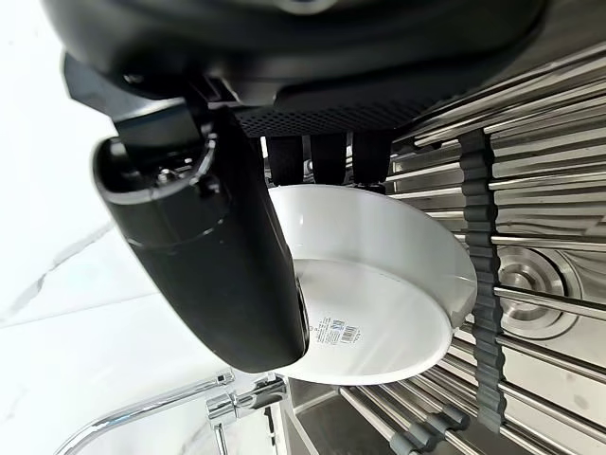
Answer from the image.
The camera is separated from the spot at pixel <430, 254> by 129 millimeters.
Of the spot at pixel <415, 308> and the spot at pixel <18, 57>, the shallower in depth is the spot at pixel <415, 308>.
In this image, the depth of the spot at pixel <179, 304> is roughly 63 millimeters.
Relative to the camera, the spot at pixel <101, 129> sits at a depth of 390 millimeters.
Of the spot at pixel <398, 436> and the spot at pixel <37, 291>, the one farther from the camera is the spot at pixel <37, 291>.
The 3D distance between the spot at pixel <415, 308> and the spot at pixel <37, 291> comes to 468 millimeters.
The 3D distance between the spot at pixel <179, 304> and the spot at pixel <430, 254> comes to 107 millimeters.
